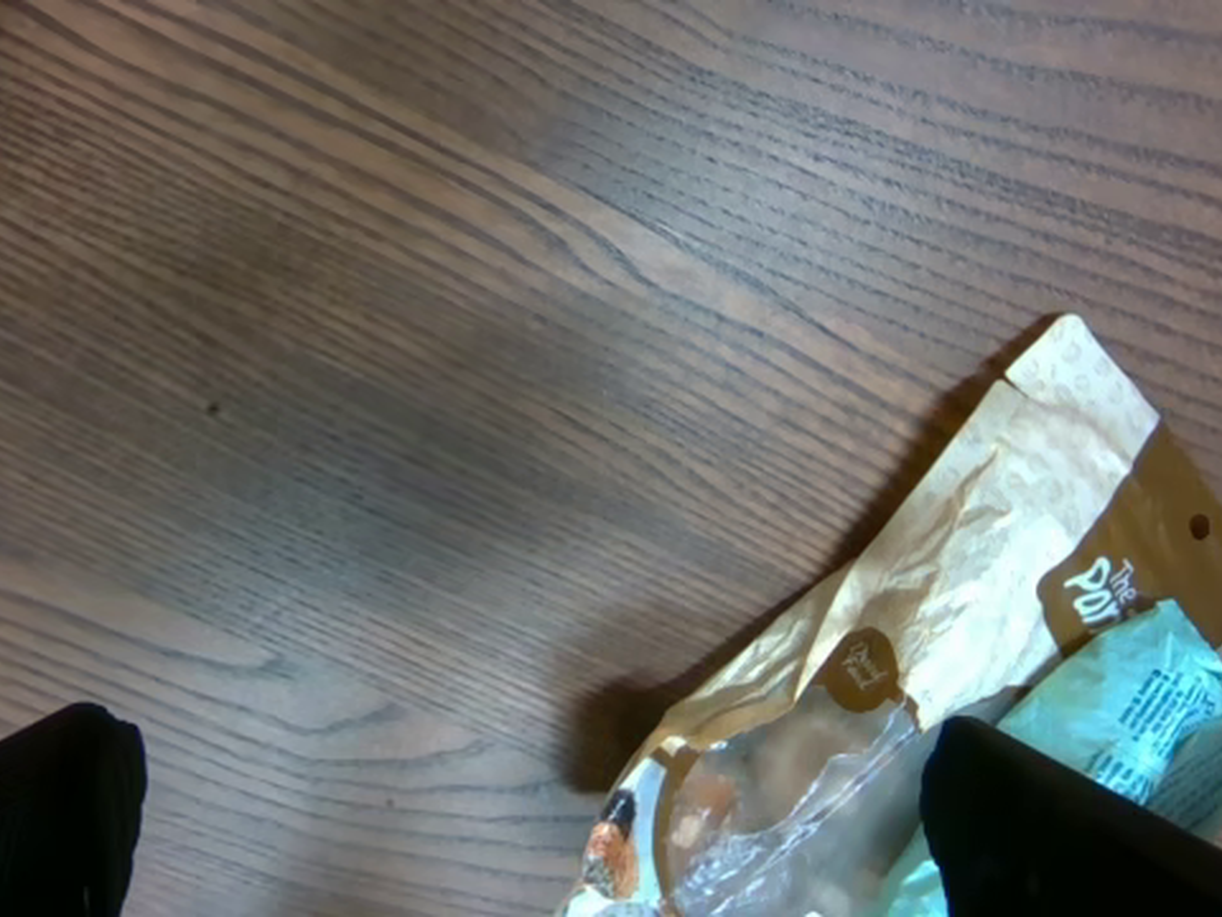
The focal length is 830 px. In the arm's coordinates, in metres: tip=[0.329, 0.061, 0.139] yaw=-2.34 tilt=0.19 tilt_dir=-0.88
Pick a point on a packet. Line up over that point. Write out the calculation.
Packet: pixel (1062, 523)
Going straight down, the gripper lands at: (509, 444)
Error right in the image ≈ 0.148 m
Error up in the image ≈ -0.015 m
Image right, in the arm's axes = (cos(yaw), sin(yaw)) = (cos(-2.34), sin(-2.34)) = (-0.696, -0.718)
Image up, in the arm's axes = (-sin(yaw), cos(yaw)) = (0.718, -0.696)
Move = error right · image right + error up · image up = 0.148 · (-0.696, -0.718) + (-0.015) · (0.718, -0.696) = (-0.114, -0.096) m
Target = tip + move = (0.329, 0.061) + (-0.114, -0.096) = (0.215, -0.035) m
Length of the move = √((-0.114)² + (-0.096)²) = 0.149 m
Lined up before the move (within 0.02 m)? 0.149 ≥ 0.02, so no
